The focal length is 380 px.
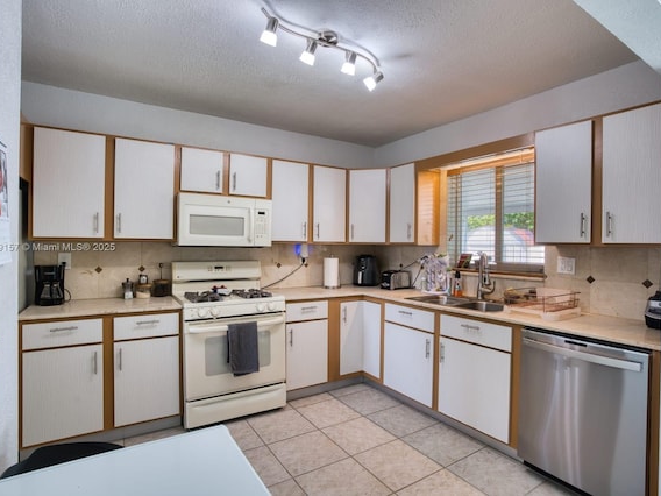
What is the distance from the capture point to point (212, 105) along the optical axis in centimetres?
312

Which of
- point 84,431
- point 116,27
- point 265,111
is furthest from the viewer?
point 265,111

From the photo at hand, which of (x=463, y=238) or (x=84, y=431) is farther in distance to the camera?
(x=463, y=238)

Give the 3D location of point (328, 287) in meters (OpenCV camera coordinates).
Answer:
(-0.02, 0.39, 3.73)

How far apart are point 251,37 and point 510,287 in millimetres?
2507

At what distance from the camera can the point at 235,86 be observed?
275 cm

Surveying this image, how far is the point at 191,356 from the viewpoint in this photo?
8.72 ft

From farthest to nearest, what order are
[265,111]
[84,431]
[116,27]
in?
[265,111]
[84,431]
[116,27]

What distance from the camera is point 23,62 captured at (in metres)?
2.43

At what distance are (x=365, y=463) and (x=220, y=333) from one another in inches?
51.3

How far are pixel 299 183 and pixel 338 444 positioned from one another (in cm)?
218

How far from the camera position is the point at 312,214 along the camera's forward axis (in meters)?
3.59

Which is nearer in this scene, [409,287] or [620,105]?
[620,105]

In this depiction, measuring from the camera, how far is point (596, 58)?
2.23 metres

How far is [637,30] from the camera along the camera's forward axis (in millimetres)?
1241

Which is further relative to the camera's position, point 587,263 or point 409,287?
point 409,287

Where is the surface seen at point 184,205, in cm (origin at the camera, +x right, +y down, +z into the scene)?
(-110, -32, 287)

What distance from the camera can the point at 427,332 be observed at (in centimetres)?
284

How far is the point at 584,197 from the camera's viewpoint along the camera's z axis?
2.22m

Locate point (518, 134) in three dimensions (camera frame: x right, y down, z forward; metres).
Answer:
(1.45, -0.88, 2.88)

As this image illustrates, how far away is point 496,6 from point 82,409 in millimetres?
3256

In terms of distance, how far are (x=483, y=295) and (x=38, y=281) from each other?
10.7 feet

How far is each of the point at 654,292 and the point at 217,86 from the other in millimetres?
3116
